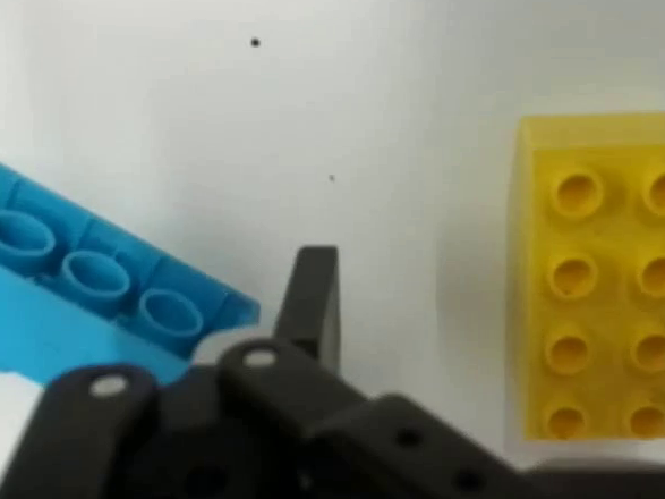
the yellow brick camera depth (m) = 0.15
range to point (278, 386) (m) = 0.11
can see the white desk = true
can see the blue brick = true
